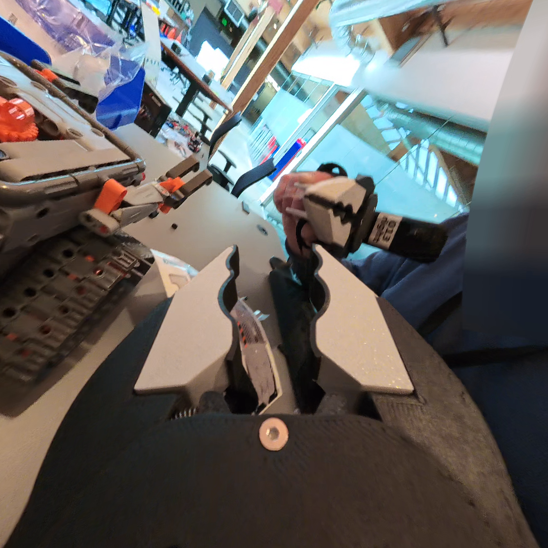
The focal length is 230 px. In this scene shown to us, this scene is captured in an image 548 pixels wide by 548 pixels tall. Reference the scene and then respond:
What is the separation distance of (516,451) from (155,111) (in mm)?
1756

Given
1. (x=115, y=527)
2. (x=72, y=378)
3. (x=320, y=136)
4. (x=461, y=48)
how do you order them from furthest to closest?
1. (x=320, y=136)
2. (x=461, y=48)
3. (x=72, y=378)
4. (x=115, y=527)

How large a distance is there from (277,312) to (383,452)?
0.33 metres

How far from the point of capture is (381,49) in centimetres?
355.0

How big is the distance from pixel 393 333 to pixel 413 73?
3997 mm

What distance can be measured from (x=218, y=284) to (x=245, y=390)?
0.527 feet

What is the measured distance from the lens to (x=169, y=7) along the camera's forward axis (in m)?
4.56

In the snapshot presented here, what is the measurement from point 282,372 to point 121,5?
6356mm

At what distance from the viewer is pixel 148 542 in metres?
0.04

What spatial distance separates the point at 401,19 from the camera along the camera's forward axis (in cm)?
298.4

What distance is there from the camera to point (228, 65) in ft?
15.63

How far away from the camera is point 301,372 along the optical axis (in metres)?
0.30

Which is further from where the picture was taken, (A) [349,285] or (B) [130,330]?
(B) [130,330]

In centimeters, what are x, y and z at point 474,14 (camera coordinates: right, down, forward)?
(205.6, -266.0, 237.5)

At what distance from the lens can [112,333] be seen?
187 mm

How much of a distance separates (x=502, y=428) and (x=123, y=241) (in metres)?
0.34

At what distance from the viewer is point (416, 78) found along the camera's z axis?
2.72m

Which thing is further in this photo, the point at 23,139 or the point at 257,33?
the point at 257,33

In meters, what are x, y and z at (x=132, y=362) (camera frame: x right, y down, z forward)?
(-0.041, 0.026, 0.069)

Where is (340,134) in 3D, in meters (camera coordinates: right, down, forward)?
(1.035, -2.161, 3.599)

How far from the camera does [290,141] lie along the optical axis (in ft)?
15.62

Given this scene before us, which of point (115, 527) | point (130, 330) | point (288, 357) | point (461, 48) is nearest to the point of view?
point (115, 527)
